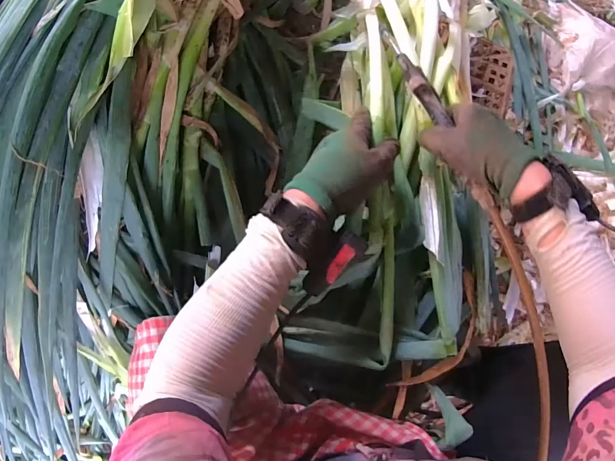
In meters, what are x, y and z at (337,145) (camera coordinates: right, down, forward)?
(0.028, -0.079, 0.348)

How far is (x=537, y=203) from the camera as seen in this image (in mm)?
285

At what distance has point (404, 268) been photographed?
0.46 metres

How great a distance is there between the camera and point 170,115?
0.42 metres

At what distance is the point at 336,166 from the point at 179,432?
0.25 metres

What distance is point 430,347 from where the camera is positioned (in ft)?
1.27

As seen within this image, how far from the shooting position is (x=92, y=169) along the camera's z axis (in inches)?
14.75

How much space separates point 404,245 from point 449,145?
0.14 meters

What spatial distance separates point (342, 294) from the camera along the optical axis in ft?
1.65

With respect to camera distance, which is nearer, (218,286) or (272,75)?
(218,286)

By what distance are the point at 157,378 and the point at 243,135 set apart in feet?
1.21

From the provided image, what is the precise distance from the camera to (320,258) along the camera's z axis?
13.22 inches

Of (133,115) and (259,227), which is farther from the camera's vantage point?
(133,115)

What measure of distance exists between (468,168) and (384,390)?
344 mm

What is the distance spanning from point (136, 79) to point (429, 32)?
1.335ft

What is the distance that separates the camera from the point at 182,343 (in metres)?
0.27

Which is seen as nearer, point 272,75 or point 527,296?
point 527,296

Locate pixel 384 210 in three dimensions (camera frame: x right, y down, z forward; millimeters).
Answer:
(80, -20, 390)

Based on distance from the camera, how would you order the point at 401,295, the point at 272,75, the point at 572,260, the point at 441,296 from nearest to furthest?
the point at 572,260 → the point at 441,296 → the point at 401,295 → the point at 272,75

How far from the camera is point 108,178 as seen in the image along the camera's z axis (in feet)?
1.23

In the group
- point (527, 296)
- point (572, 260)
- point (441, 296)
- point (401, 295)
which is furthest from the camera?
point (401, 295)

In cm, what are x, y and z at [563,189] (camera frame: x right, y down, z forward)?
(22.2, -3.4, 27.4)

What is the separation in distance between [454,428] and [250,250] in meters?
0.29
